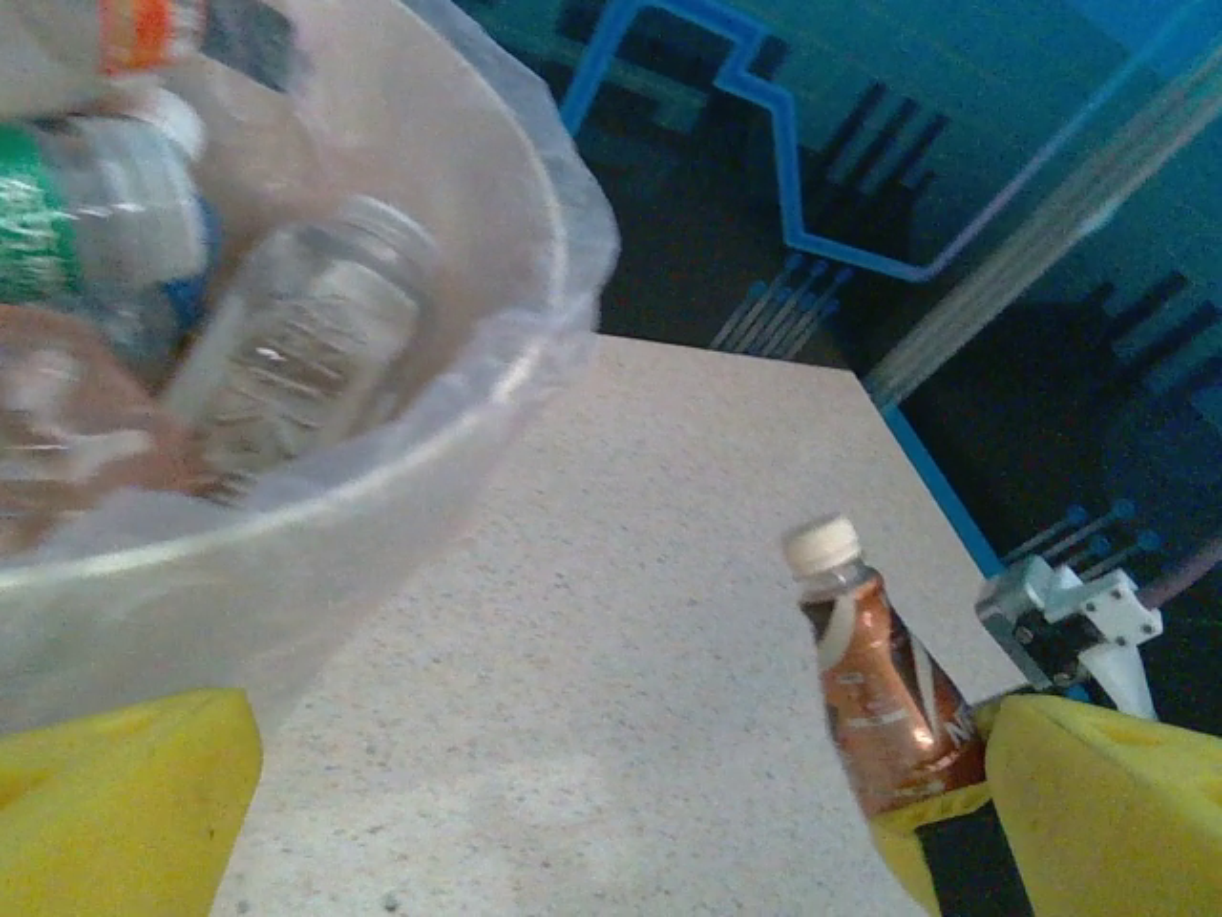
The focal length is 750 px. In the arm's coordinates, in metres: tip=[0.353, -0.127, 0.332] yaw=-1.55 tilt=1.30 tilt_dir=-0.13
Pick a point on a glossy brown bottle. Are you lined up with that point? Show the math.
Glossy brown bottle: pixel (875, 671)
Spot straight below the gripper: below the picture
Error right in the picture ≈ 0.183 m
Error up in the picture ≈ 0.115 m
Picture right, in the arm's axes = (cos(yaw), sin(yaw)) = (cos(-1.55), sin(-1.55)) = (0.021, -1.000)
Picture up, in the arm's axes = (-sin(yaw), cos(yaw)) = (1.000, 0.021)
Move = error right × picture right + error up × picture up = 0.183 × (0.021, -1.000) + 0.115 × (1.000, 0.021) = (0.119, -0.181) m
Goal = tip + move = (0.353, -0.127) + (0.119, -0.181) = (0.472, -0.308) m
Distance to move = √(0.119² + (-0.181)²) = 0.217 m
Lined up (within 0.02 m)? 0.217 ≥ 0.02, so no
